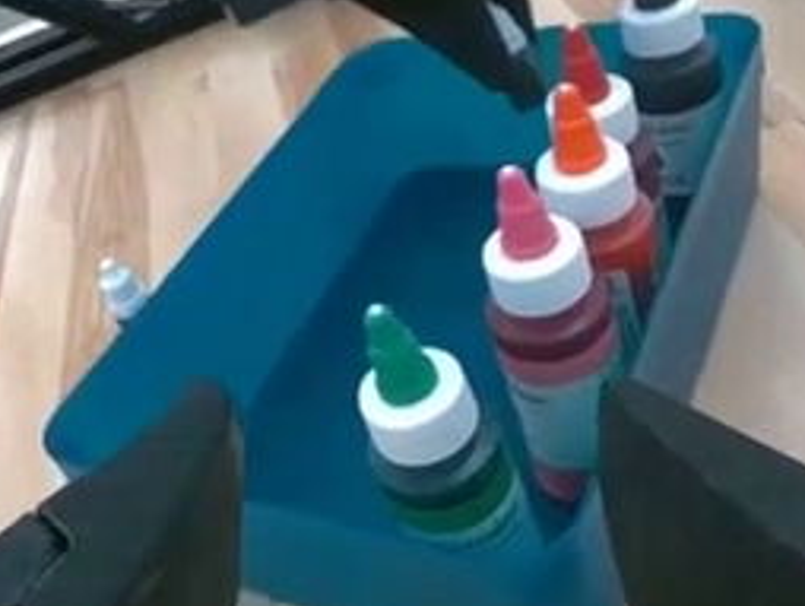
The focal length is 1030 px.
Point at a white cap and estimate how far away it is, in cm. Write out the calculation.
Location: (423, 429)
Edge pixels: (371, 432), (468, 386)
Apparent size = √((468 - 371)² + (432 - 386)²) = 107 px
Physical size ≈ 2.6 cm
Distance = focal length × physical size / apparent size = 1030 × 2.6 / 107 = 25.0 cm
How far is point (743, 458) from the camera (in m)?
0.084
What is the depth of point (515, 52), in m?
0.400
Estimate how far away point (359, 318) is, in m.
0.441
